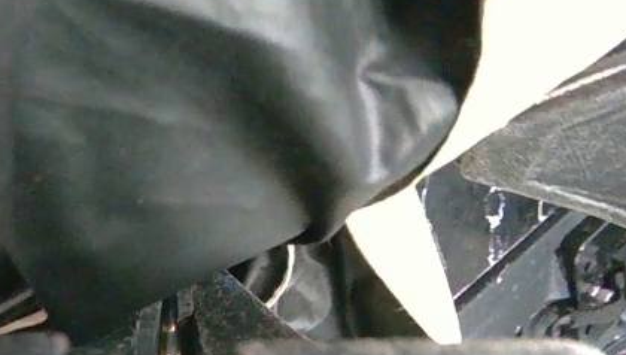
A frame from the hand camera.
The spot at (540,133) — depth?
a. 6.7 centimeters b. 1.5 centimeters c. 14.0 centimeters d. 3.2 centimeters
c
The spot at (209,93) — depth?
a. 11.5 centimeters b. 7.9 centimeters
b
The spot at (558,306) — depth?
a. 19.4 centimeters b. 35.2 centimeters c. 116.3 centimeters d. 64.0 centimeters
b
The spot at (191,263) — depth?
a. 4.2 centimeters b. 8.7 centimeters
b
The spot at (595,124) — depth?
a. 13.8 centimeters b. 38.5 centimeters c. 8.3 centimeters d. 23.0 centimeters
a
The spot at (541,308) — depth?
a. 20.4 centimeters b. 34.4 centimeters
b
